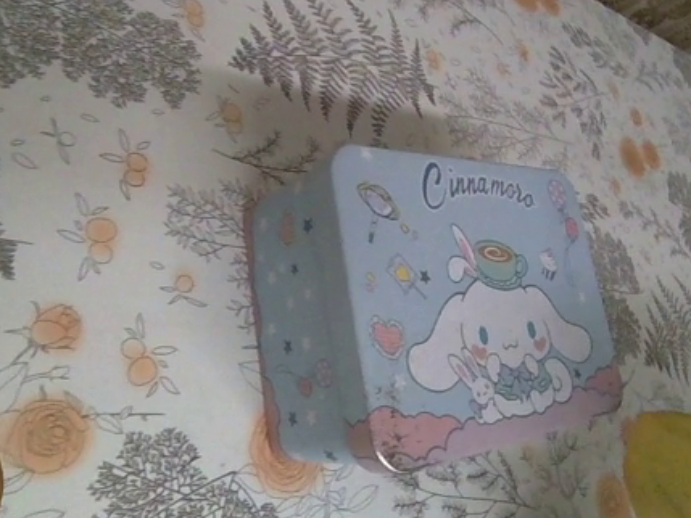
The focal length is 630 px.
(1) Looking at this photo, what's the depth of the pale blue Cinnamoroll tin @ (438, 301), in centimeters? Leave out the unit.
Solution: 26.6
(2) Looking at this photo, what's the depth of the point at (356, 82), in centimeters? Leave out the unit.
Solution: 37.8
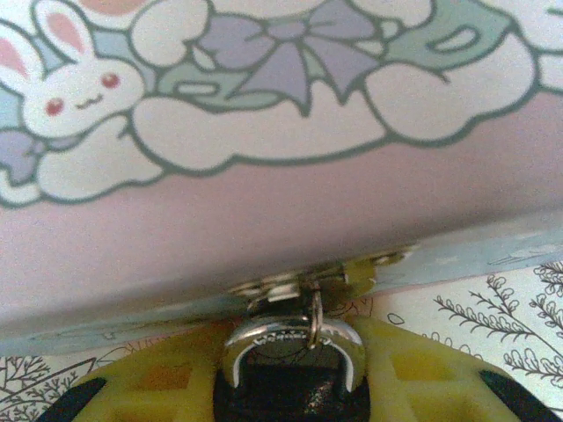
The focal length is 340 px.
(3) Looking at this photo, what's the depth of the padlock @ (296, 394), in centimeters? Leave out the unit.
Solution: 7.3
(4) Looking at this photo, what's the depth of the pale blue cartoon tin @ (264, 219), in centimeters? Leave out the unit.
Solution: 4.0
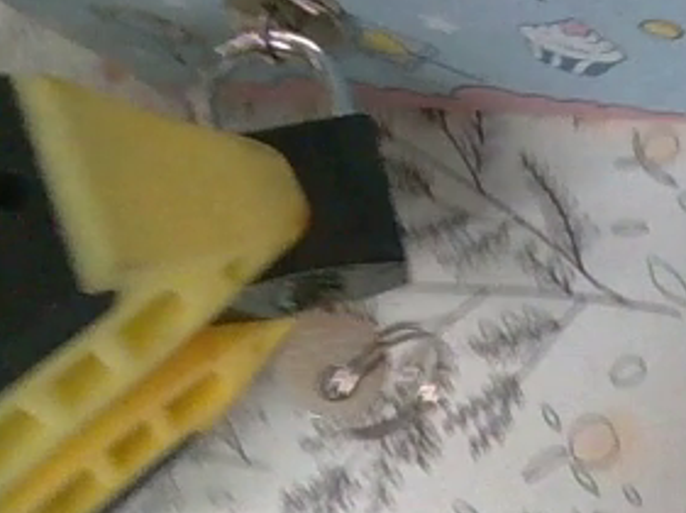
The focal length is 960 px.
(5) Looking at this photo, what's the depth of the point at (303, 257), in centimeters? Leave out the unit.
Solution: 14.4
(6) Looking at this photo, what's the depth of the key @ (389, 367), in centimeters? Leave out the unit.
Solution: 19.1
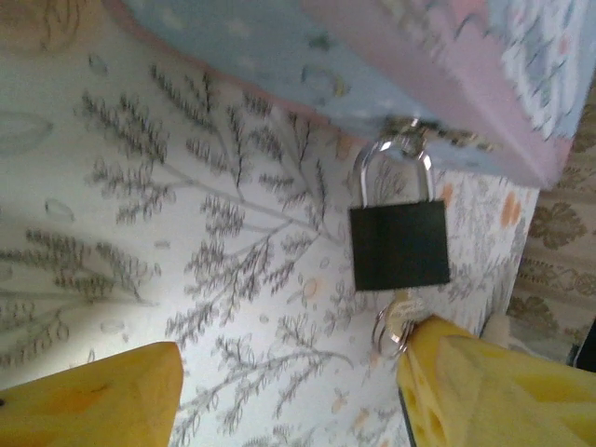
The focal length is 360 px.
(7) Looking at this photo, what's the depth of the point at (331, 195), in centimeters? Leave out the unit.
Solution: 16.5
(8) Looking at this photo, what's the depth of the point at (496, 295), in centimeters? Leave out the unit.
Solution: 44.0
